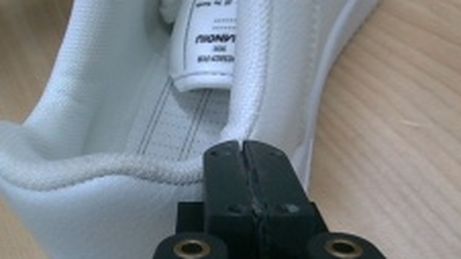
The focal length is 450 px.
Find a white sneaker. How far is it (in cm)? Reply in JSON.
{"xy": [166, 88], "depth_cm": 20.7}
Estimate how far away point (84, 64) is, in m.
0.178
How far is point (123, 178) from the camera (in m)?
0.111
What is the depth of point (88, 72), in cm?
17.9
